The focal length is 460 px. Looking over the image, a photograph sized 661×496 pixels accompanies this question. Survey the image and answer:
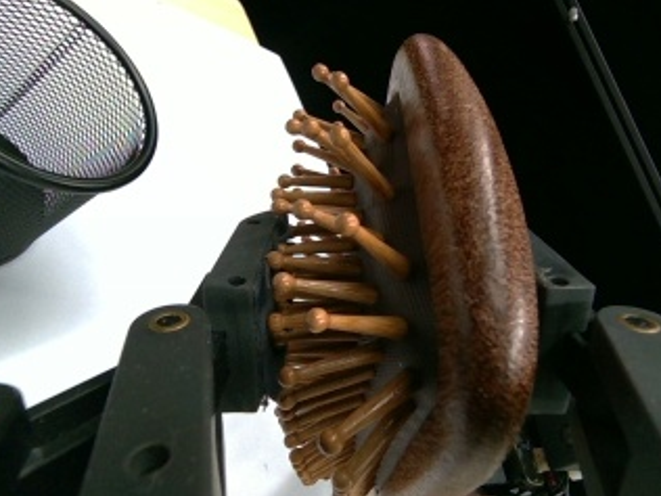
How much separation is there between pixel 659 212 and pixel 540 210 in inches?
9.64

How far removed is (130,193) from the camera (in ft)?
1.00

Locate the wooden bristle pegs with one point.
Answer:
(323, 310)

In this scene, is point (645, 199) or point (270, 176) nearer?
point (270, 176)

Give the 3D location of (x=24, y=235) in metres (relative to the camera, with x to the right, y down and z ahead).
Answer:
(-0.133, -0.005, 0.202)

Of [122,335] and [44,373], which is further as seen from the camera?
[122,335]

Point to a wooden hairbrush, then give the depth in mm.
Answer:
(459, 281), 64 mm

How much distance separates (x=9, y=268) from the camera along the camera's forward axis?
0.23 m

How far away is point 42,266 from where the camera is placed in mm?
241

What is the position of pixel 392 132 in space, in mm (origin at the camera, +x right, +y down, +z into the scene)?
(13, -24, 93)

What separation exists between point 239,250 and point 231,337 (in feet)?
0.07

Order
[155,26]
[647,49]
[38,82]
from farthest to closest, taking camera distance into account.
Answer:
[647,49]
[155,26]
[38,82]

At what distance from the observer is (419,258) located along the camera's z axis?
7.7 cm

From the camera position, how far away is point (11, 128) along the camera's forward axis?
235mm

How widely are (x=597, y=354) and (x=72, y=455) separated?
8.0 cm

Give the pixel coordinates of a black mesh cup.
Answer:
(21, 124)

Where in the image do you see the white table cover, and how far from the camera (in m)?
(189, 208), 0.343 m

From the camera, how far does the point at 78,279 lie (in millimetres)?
254

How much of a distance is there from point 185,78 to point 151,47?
0.03m

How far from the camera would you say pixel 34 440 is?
0.214ft

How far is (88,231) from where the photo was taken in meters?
0.27
